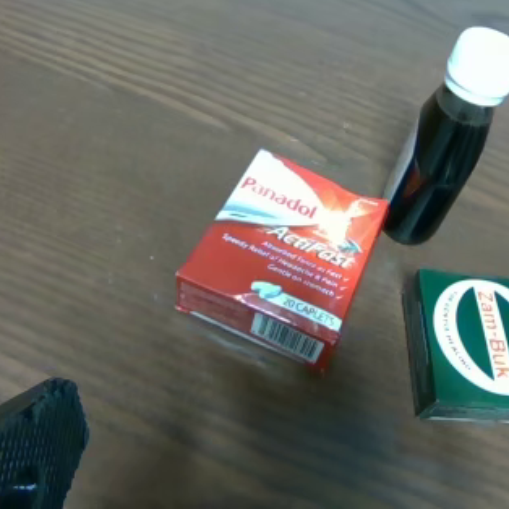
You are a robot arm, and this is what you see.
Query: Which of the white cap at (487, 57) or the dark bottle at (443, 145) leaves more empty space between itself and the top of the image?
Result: the dark bottle
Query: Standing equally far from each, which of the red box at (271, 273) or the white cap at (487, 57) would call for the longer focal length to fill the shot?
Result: the white cap
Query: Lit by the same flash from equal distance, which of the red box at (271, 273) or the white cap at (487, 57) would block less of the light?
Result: the white cap
